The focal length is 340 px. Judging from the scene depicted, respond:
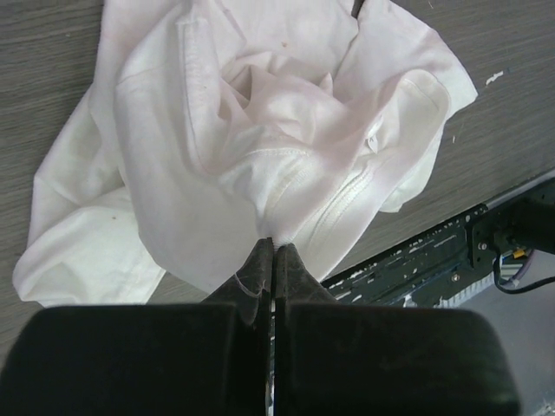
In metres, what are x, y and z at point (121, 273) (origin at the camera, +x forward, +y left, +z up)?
(0.261, 0.120, -0.049)

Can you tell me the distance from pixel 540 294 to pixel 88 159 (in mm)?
684

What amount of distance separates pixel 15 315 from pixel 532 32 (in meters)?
0.600

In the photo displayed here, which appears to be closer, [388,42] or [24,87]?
[24,87]

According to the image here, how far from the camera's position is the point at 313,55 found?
288 millimetres

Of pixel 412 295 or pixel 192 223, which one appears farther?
pixel 412 295

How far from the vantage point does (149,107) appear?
177 millimetres

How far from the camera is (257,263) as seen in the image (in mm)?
113

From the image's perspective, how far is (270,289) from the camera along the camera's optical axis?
0.094 m

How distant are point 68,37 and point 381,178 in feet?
0.710

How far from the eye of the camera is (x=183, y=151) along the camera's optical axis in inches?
6.67

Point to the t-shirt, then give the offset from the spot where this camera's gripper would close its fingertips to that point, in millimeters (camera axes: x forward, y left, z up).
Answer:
(260, 129), offset (3, 5, 53)

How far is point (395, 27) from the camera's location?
32.1 centimetres

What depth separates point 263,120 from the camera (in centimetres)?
16.5

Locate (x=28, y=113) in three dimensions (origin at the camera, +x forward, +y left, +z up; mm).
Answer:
(217, 161, 62)

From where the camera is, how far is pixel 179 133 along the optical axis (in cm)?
17.2

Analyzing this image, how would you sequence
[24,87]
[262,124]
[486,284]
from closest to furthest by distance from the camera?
[262,124], [24,87], [486,284]

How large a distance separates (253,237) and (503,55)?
41.9 cm
